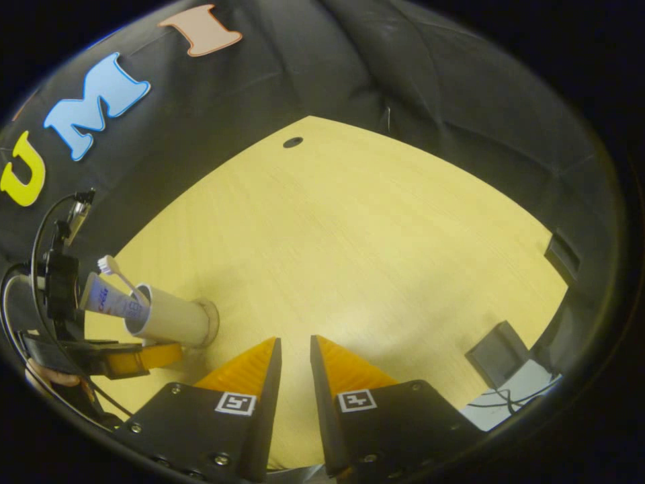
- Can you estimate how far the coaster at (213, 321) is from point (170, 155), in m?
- 0.544 meters
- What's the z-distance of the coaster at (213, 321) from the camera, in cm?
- 26.7 centimeters
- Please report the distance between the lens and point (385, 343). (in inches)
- 7.9 inches
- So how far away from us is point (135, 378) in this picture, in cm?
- 21.7 centimeters
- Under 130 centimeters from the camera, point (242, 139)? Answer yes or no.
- Yes
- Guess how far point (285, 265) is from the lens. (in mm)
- 296 millimeters
